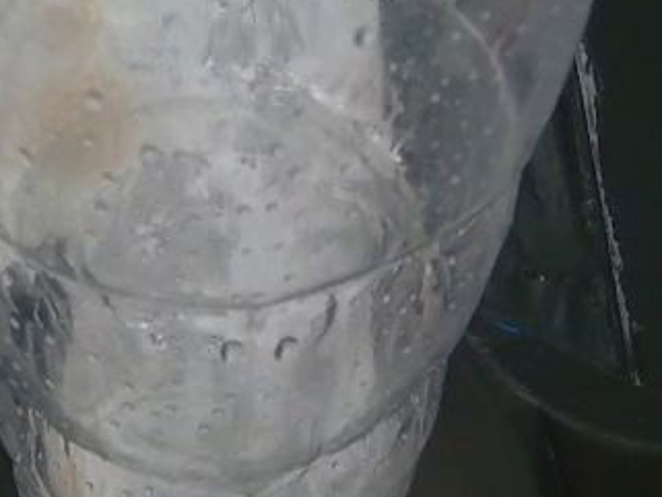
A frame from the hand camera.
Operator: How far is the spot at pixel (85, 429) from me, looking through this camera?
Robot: 8.9 cm.
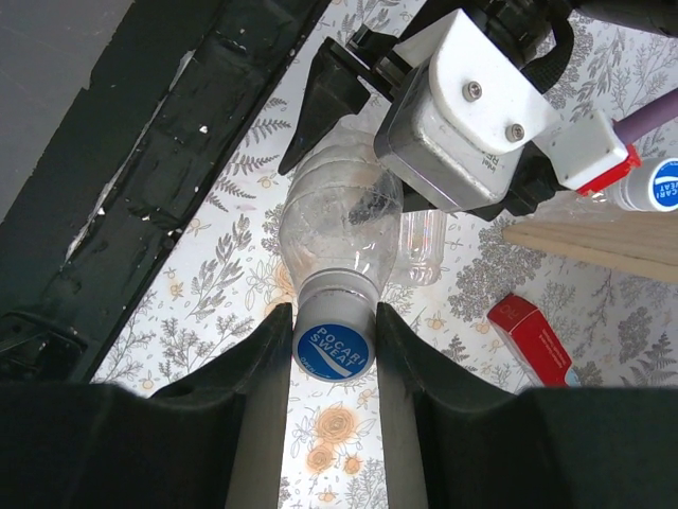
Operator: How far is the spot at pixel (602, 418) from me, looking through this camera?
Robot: 3.2 cm.
